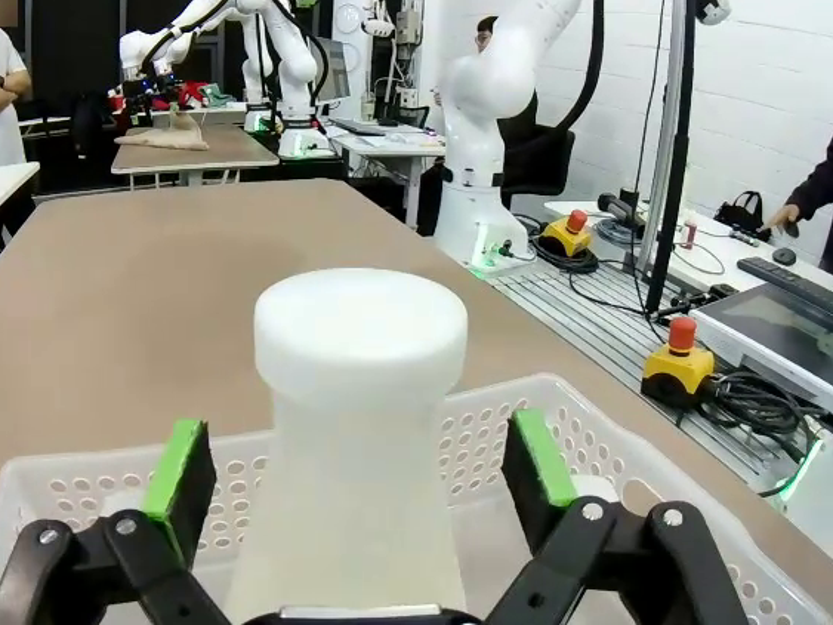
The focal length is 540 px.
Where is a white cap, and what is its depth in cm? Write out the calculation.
Pixel: (344, 336)
Opposite edges: (255, 338), (465, 338)
Apparent span = 465 − 255 = 210 px
Physical span ≈ 4.6 cm
Distance from the camera = focal length × physical span / apparent span = 540 × 4.6 / 210 = 11.8 cm
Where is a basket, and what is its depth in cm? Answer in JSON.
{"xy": [64, 488], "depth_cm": 19.3}
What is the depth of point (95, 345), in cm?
42.7
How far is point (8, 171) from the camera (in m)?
1.202
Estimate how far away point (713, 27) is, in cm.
208.6
